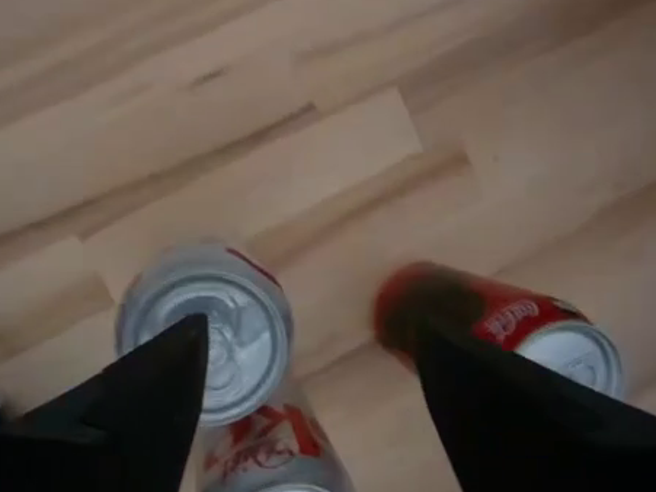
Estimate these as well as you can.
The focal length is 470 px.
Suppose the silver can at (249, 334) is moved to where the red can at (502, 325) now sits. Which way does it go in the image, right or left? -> right
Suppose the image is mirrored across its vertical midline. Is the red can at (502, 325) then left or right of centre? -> left
